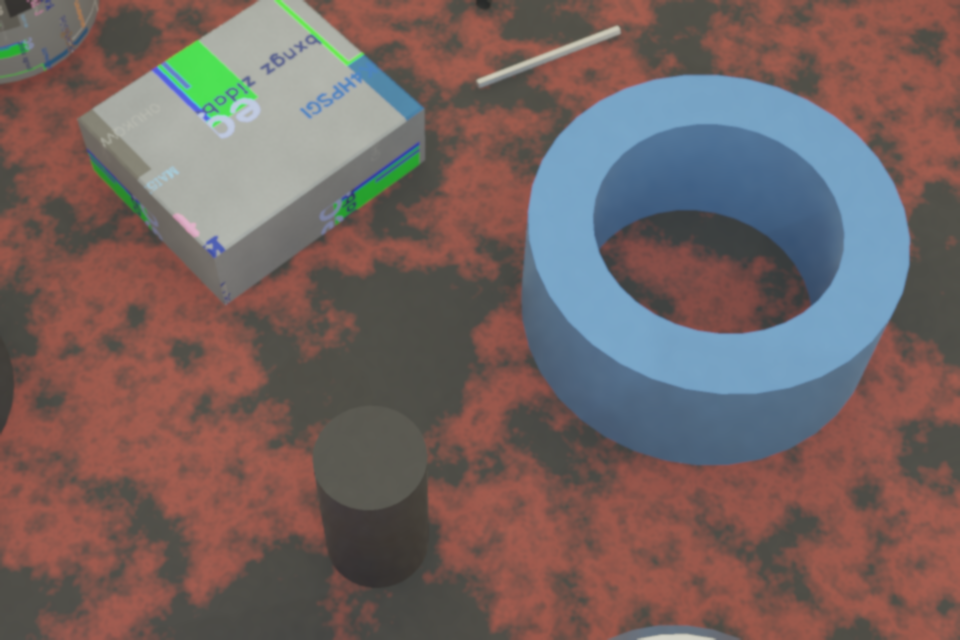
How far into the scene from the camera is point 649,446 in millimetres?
483

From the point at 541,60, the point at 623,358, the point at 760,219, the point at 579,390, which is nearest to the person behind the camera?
the point at 623,358

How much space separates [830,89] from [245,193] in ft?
0.70

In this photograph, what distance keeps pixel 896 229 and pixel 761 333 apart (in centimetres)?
5.7

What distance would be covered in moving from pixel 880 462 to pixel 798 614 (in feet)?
0.19

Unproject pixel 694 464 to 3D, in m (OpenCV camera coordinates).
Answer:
(0.066, 0.045, 0.487)

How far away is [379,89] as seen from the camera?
0.52 meters

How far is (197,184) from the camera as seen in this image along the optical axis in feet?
1.64

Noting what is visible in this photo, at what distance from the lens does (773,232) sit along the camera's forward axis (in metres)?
0.53

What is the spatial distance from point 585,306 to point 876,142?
0.503ft

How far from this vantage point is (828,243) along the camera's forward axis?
19.40 inches

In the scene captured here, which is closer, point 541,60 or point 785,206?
point 785,206

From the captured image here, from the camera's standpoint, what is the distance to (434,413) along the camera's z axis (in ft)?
1.62

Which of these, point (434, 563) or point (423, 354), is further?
point (423, 354)

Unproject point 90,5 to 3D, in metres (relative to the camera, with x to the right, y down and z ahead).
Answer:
(-0.138, -0.111, 0.557)

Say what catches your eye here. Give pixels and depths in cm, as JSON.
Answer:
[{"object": "box", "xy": [254, 142], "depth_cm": 50.8}]

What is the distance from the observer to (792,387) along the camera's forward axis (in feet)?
1.47

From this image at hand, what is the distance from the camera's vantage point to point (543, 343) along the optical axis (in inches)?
19.16
